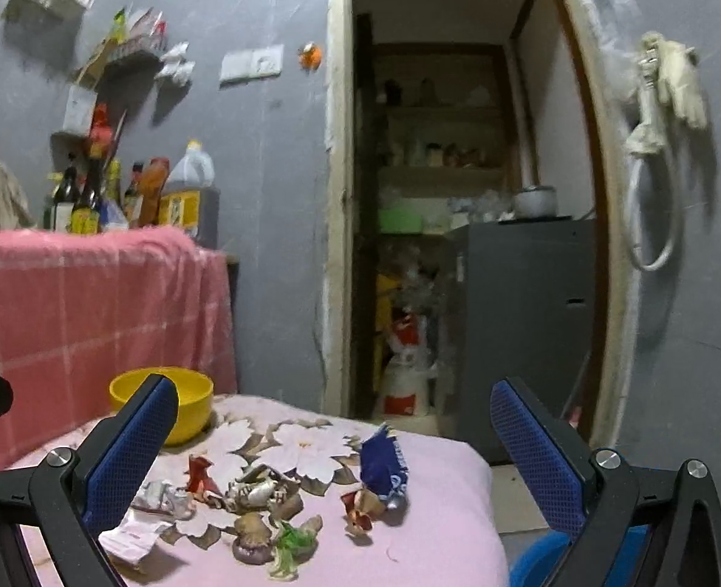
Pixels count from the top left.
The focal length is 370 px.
Looking at the blue wrapper at pixel column 382, row 466 and pixel column 365, row 63, the one further back is pixel column 365, row 63.
Looking at pixel column 604, row 56 and pixel column 469, row 307, the one further back is pixel column 469, row 307.
Looking at pixel column 402, row 210 and pixel column 180, row 423, the one further back is pixel column 402, row 210.
Looking at pixel column 382, row 201 and pixel column 25, row 333, the one further back is pixel column 382, row 201.
As the crow flies, the blue wrapper at pixel column 382, row 466 to pixel column 180, row 423 is 23.7 cm.
